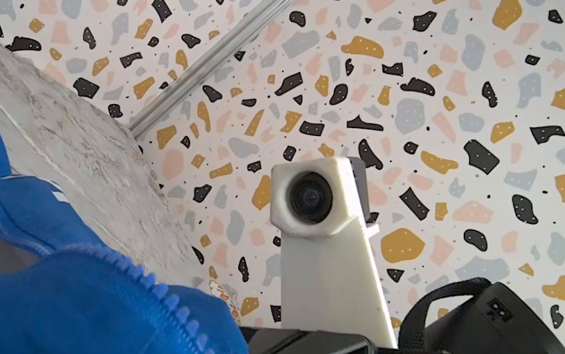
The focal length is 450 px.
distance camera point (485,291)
Around 25.3 cm
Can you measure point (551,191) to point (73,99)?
Around 77.4 cm
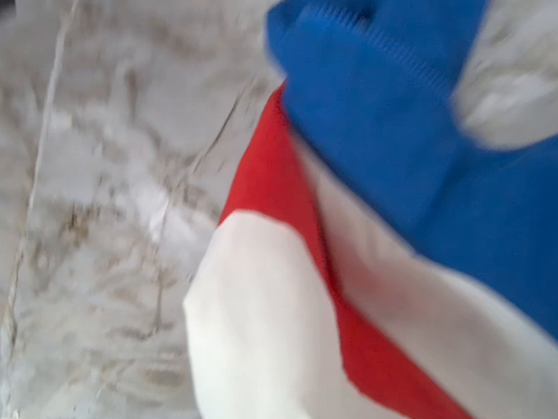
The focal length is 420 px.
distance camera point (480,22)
Around 35.1 cm
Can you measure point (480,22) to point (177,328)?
Around 32.7 cm
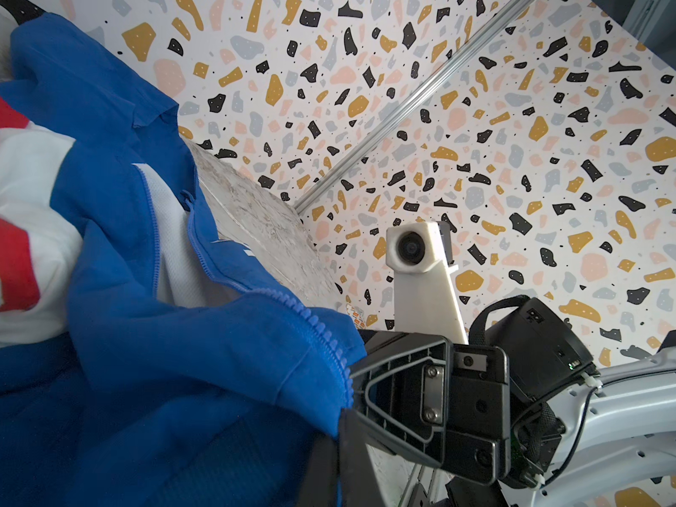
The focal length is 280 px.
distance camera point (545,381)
Around 20.2 cm
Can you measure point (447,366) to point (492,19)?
Around 99.0 cm
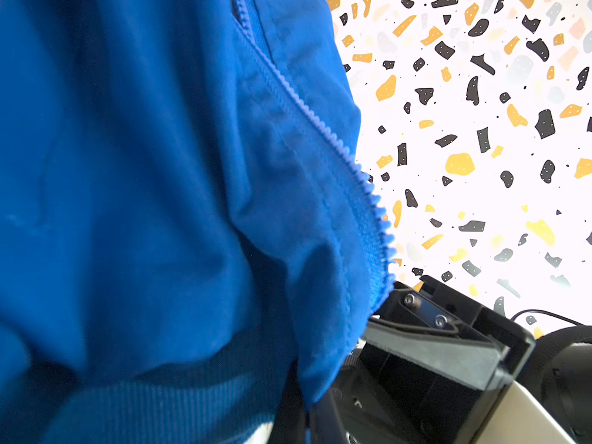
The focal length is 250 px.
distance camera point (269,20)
Around 12.5 cm
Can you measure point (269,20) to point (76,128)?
Around 10.0 cm
